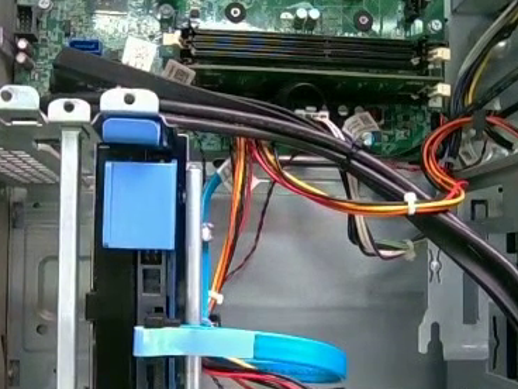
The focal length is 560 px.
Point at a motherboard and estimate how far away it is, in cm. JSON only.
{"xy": [306, 6], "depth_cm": 31.9}
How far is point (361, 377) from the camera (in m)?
0.33
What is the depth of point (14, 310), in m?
0.31
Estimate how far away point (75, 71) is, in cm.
24.3
